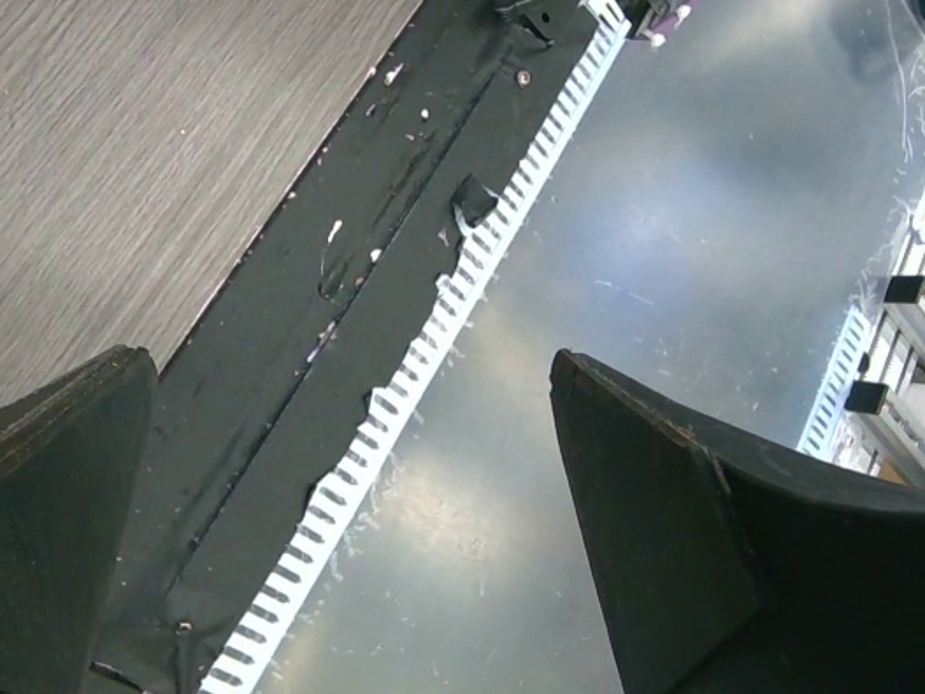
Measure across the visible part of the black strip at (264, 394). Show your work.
Physical span ~ 39.5 cm
Opposite edges: (99, 660), (498, 21)
Span in the image = sqrt((498 - 99)**2 + (660 - 21)**2) = 753 px
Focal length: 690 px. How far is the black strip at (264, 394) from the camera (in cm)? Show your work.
Distance from the camera = focal length * physical span / span in the image = 690 * 39.5 / 753 = 36.2 cm
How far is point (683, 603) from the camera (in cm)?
9.0
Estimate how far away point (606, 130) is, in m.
0.457
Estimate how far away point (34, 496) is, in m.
0.093
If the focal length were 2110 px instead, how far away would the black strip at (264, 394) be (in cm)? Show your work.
Distance from the camera = focal length * physical span / span in the image = 2110 * 39.5 / 753 = 110.7 cm
